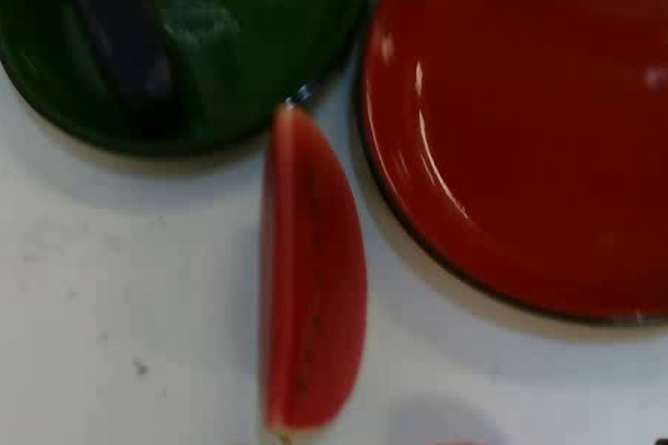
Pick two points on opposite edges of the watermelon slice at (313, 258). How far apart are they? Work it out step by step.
Actual size ≈ 14.2 cm
Endpoints: (311, 429), (316, 124)
Size in the image = sqrt((316 - 311)^2 + (429 - 124)^2) = 305 px
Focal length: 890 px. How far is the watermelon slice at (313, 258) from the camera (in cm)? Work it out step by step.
Distance from the camera = focal length * actual size / size in the image = 890 * 14.2 / 305 = 41.4 cm
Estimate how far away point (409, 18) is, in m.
0.457
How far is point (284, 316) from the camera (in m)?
0.387
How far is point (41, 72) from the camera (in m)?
0.506
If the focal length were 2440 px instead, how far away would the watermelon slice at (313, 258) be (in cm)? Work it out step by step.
Distance from the camera = focal length * actual size / size in the image = 2440 * 14.2 / 305 = 113.6 cm
